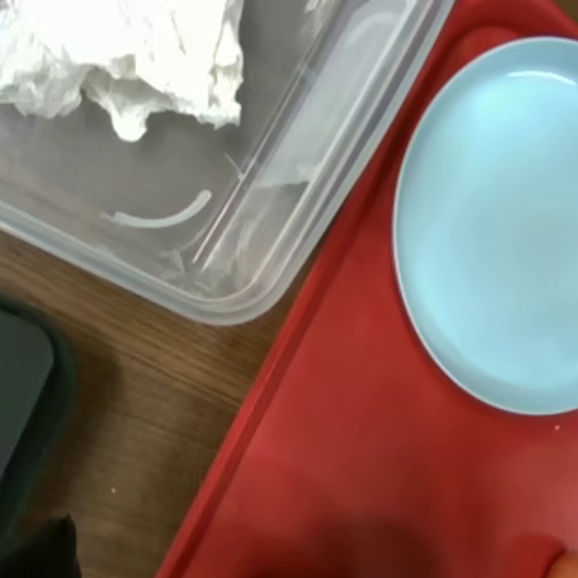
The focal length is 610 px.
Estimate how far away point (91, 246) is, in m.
0.234
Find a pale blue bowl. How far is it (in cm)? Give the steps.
Position in the image: (545, 197)
Edge pixels: (542, 39), (542, 413)
Apparent size = 413 − 39 = 374 px
Physical size ≈ 18.8 cm
Distance = focal length × physical size / apparent size = 610 × 18.8 / 374 = 30.7 cm
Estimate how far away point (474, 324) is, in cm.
31.0
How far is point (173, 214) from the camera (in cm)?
24.4
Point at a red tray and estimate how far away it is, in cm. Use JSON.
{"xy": [393, 493], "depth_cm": 30.5}
